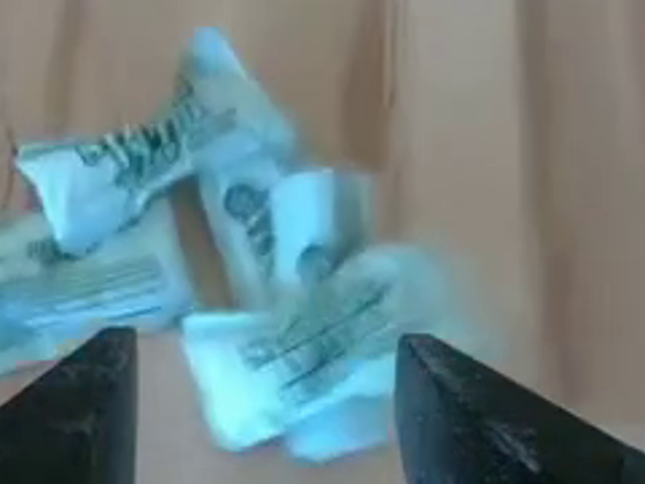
The surface at 288,482 — depth, in mm? Approximately 192 millimetres.
I wonder if the surface at 557,151 is further away from the camera than the surface at 68,184. Return a boolean. true
The surface at 528,313 and the surface at 95,477: which is further from the camera? That would be the surface at 528,313.
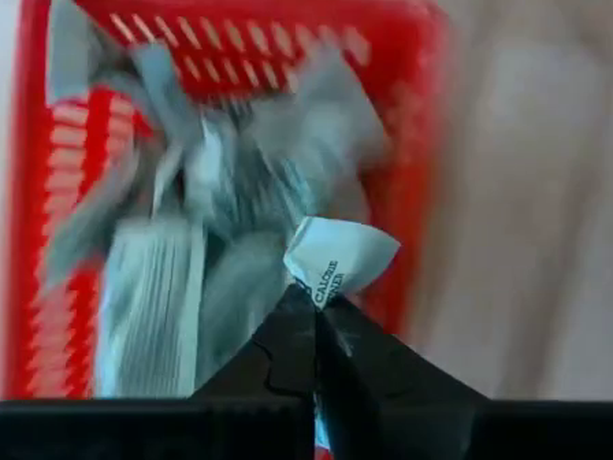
The surface at 319,158 — depth, in mm? Approximately 132 millimetres.
I wonder if the surface at 423,236 is further away from the camera than the surface at 372,259. Return a boolean. true
The surface at 550,390 and the surface at 48,401: which is further from the camera? That would be the surface at 550,390.
